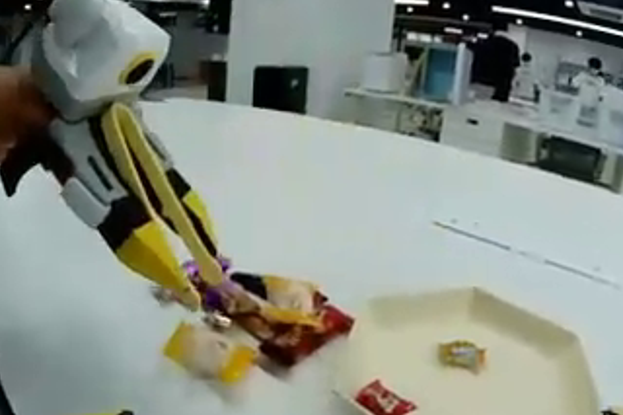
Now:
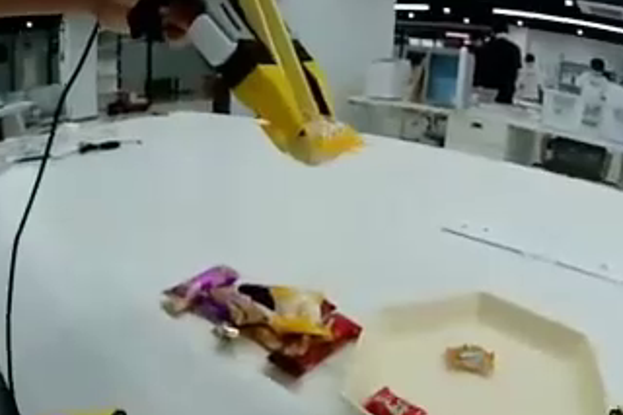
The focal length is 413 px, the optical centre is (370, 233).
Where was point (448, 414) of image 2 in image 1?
[439, 409]
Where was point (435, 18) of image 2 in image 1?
[434, 13]
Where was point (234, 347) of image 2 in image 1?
[225, 336]
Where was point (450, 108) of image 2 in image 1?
[446, 103]
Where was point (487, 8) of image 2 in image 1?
[487, 6]
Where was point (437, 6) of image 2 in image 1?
[436, 2]
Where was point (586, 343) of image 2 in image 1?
[578, 343]
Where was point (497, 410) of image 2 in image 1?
[488, 406]
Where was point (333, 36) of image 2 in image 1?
[332, 29]
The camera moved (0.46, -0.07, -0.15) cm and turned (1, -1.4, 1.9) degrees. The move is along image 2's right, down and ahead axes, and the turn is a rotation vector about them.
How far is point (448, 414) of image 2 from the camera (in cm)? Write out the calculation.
Same point in image 1: (439, 409)
Lens distortion: too large to triangulate
Estimated depth ≈ 27.8 cm
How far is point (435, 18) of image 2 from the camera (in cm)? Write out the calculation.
Same point in image 1: (434, 13)
Lens distortion: too large to triangulate
Estimated depth ≈ 573.3 cm
